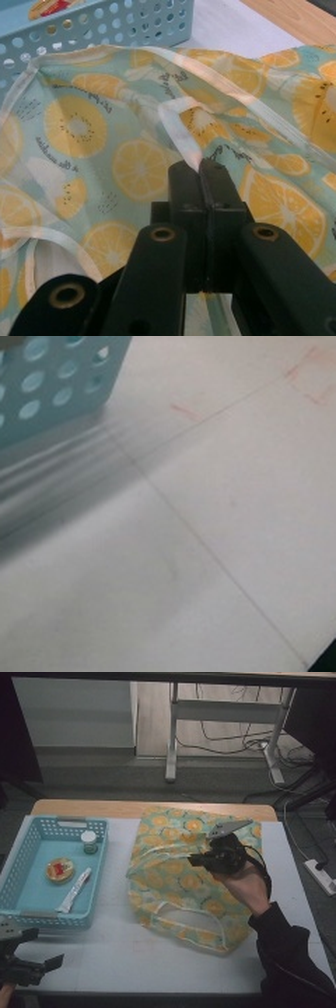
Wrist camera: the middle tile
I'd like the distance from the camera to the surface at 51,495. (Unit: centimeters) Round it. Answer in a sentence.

Along the camera's viewing axis, the surface at 51,495 is 16cm out.

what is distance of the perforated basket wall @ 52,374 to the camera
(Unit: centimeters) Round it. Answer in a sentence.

The perforated basket wall @ 52,374 sits 15cm from the camera.

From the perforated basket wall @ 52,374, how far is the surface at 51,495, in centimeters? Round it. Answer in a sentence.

The surface at 51,495 lies at a distance from the perforated basket wall @ 52,374 of about 5cm.

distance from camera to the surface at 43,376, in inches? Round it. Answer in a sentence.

The distance from the camera to the surface at 43,376 is 6in.

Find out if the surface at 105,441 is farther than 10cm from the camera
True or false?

True.

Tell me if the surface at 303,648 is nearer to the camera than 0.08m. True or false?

False.

